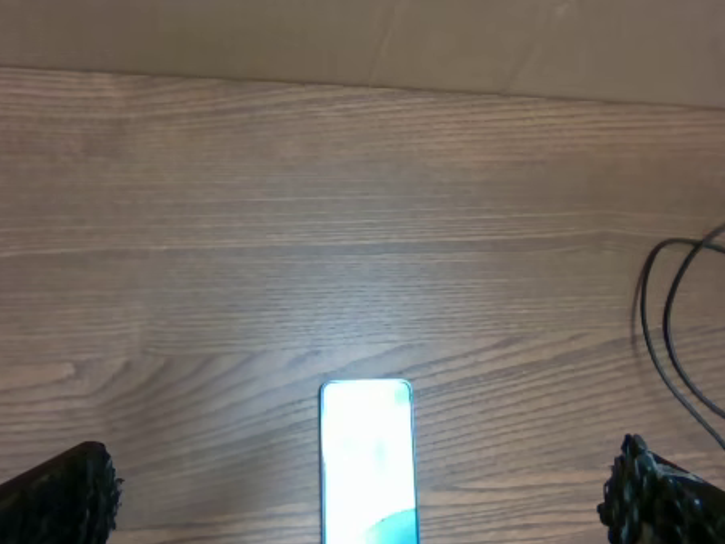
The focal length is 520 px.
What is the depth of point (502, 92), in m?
0.546
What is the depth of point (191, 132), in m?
0.460
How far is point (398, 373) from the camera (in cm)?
44.6
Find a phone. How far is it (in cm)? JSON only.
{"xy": [366, 426], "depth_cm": 42.1}
